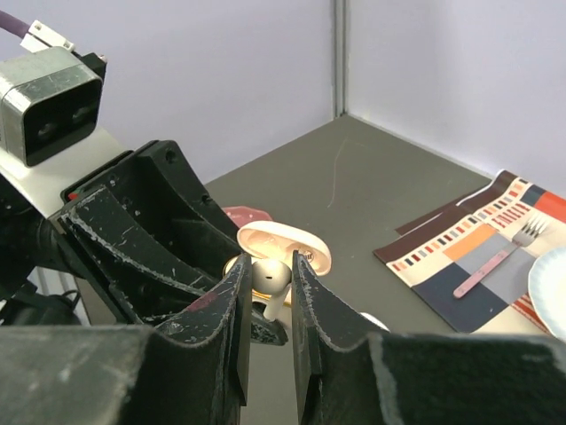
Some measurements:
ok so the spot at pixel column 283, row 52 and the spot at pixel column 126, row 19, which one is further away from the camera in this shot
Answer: the spot at pixel column 283, row 52
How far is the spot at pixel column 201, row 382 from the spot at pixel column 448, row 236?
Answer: 0.58m
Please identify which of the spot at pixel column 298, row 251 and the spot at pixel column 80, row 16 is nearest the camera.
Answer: the spot at pixel column 298, row 251
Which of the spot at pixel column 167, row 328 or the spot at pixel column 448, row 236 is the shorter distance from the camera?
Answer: the spot at pixel column 167, row 328
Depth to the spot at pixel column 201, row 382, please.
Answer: 0.05m
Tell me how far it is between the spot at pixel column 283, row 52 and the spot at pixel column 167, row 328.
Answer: 0.78m
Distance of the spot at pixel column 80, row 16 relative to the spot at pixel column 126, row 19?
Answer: 0.07m
